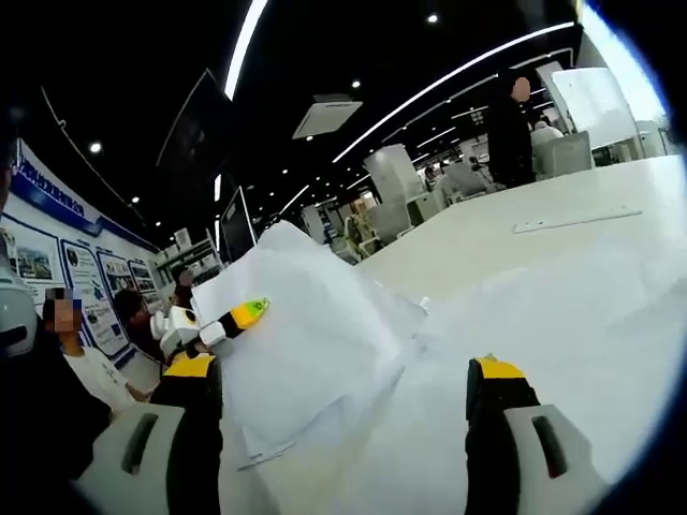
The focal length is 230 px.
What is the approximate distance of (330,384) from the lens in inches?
7.49

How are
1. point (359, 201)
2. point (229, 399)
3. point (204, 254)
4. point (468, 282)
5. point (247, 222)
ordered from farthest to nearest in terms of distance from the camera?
point (359, 201)
point (204, 254)
point (247, 222)
point (468, 282)
point (229, 399)

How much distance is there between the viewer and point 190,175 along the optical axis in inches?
28.86

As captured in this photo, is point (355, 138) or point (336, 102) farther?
point (355, 138)

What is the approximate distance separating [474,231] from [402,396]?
1.469 feet

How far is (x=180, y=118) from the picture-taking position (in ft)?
1.904

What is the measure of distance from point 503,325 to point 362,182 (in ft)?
17.689

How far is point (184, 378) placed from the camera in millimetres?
70

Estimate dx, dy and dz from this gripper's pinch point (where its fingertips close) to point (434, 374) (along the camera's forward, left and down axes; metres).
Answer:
(0.030, -0.062, 0.038)

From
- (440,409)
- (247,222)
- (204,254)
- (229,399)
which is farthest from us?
(204,254)

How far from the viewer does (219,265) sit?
4.234m

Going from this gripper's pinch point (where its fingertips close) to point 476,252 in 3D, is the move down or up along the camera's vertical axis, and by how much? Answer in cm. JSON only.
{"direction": "up", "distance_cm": 7.0}

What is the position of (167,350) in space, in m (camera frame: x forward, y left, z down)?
(0.219, 0.238, 0.121)

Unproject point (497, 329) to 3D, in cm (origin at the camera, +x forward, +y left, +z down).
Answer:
(16.3, -13.8, 6.2)

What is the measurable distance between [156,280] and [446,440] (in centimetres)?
492.6

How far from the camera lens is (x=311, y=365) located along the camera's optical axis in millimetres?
207

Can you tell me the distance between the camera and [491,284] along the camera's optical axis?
9.27 inches

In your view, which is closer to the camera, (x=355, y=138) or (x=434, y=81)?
(x=434, y=81)

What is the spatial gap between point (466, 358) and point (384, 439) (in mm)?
91

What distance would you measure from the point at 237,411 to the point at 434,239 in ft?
1.860

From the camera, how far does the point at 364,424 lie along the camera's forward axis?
0.453ft

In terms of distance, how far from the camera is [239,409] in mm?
187

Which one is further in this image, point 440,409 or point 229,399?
point 229,399

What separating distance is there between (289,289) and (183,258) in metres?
5.083

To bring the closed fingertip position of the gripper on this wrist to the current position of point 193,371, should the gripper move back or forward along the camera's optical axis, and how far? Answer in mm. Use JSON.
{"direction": "back", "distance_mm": 51}

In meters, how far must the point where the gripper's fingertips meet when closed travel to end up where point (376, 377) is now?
0.081

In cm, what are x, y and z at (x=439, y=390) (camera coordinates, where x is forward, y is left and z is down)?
(13.9, -7.2, 9.7)
